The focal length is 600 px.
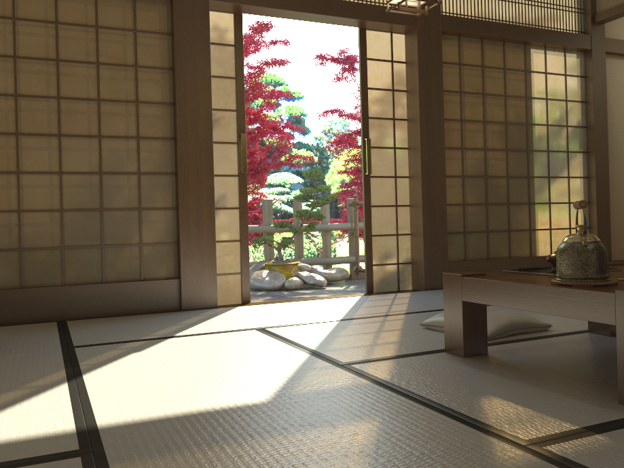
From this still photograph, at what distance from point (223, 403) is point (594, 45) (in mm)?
5531

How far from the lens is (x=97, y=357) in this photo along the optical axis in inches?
108

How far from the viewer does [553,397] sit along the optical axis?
195cm

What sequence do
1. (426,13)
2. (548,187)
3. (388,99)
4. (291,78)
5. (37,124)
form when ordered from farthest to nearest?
1. (291,78)
2. (548,187)
3. (388,99)
4. (37,124)
5. (426,13)

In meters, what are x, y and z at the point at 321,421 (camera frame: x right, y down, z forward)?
(0.03, 0.55, 1.77)

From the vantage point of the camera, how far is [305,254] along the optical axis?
1147 centimetres

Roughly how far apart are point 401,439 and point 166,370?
1.19m

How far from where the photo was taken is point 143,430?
1.73 meters

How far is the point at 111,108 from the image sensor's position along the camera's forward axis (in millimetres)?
4131

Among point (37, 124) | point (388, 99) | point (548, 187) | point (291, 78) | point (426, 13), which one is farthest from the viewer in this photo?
point (291, 78)

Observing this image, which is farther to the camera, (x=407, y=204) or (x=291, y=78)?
(x=291, y=78)

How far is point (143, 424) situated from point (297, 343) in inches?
48.8

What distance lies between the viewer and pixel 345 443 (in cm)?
159

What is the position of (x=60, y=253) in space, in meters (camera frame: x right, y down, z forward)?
(-1.67, 0.13, 4.00)

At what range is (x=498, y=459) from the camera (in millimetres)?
1459

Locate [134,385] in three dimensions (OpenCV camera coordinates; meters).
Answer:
(-0.66, 0.56, 2.24)

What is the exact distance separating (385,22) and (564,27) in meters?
2.11

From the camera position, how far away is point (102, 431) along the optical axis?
174cm

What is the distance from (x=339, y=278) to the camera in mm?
6830

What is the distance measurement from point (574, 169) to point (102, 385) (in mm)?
5117

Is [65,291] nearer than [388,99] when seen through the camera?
Yes

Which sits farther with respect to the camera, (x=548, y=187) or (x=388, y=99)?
(x=548, y=187)

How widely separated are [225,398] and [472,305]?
3.72ft
